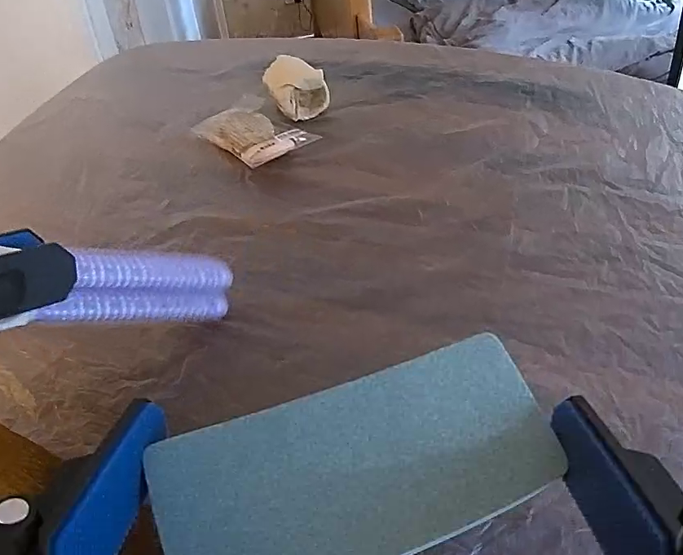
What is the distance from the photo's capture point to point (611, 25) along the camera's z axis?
4.392 feet

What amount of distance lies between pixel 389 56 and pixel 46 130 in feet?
0.971

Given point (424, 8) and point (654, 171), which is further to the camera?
point (424, 8)

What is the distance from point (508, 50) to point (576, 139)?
107.5 centimetres

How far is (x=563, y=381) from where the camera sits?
0.550 ft

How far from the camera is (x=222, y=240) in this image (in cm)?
23.9

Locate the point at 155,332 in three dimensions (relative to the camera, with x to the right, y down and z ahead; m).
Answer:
(-0.080, 0.024, 0.204)

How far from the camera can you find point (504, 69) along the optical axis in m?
0.338

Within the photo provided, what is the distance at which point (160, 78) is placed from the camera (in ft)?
1.305

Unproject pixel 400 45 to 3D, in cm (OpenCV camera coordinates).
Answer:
(4.7, -19.2, 38.3)

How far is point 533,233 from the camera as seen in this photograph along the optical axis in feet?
0.724

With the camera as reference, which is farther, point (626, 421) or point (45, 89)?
point (45, 89)

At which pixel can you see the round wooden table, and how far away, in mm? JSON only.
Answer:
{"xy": [550, 230], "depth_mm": 220}

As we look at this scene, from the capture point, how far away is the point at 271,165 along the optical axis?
278mm

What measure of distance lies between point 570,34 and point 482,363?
1.492m

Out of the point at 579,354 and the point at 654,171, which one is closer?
the point at 579,354

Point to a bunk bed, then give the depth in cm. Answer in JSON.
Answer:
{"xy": [534, 2], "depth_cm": 140.2}

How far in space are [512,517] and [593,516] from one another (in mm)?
60

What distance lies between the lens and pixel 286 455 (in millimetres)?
101
